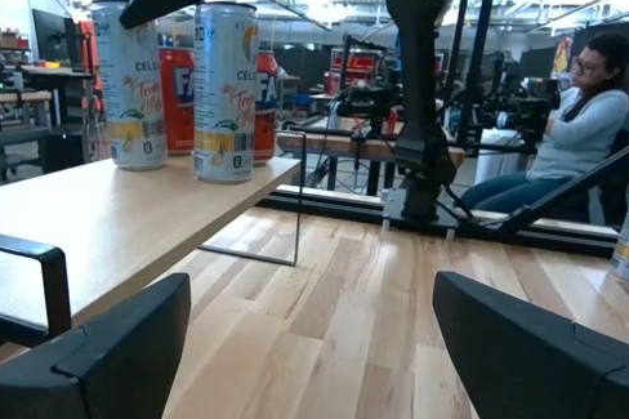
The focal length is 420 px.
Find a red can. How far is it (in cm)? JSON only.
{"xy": [177, 56], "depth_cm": 46.2}
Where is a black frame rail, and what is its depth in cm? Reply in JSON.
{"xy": [13, 330], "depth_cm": 17.1}
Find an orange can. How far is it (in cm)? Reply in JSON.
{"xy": [268, 75], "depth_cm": 44.5}
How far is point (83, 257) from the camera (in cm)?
23.4
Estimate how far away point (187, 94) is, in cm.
48.2
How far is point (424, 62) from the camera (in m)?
0.618
